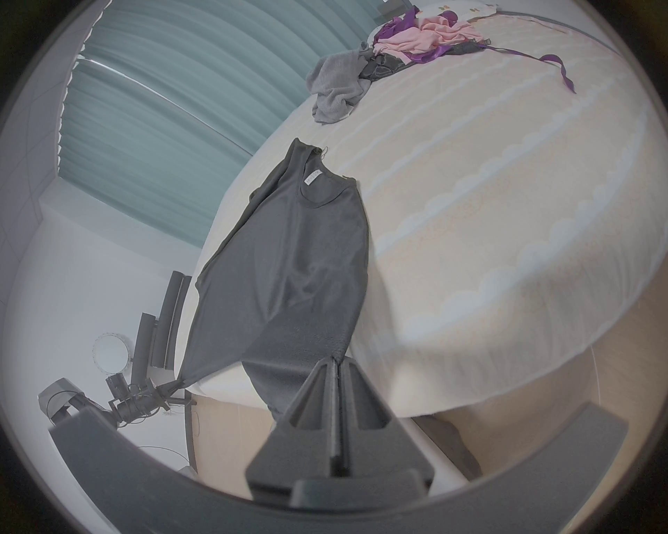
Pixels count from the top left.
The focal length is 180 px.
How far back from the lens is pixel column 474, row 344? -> 8.6 centimeters
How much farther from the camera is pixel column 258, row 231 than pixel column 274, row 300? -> 13.0 centimeters
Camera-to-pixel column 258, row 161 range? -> 80.0 centimeters
